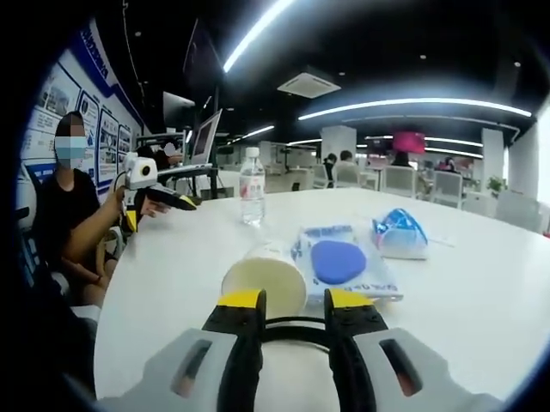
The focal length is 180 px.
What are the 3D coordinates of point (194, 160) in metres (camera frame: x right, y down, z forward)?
(-0.505, -0.244, 0.798)

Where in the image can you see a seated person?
(69,215)

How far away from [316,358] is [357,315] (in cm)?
7.3

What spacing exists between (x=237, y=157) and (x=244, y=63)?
2.99 meters

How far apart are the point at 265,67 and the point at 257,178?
124.32 inches

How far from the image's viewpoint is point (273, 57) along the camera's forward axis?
2.14 metres

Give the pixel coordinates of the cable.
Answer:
(292,330)

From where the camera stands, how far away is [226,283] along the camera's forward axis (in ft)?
0.43

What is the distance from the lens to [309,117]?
4644 mm

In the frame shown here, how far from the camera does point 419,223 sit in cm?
44.4

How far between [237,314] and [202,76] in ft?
3.24

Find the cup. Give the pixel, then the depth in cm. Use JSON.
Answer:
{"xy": [262, 279], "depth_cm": 13.2}

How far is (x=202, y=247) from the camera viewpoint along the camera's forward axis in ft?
0.94

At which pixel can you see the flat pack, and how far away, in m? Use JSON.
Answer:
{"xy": [339, 262], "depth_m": 0.232}

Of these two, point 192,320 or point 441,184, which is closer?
point 192,320

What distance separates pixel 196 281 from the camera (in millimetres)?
193

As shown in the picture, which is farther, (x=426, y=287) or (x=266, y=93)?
(x=266, y=93)

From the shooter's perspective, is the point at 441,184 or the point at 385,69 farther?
the point at 385,69

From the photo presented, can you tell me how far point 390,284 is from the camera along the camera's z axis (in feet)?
0.54

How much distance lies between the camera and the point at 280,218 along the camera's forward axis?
0.46 metres

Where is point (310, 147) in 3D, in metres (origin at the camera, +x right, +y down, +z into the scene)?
(0.478, -1.818, 5.113)
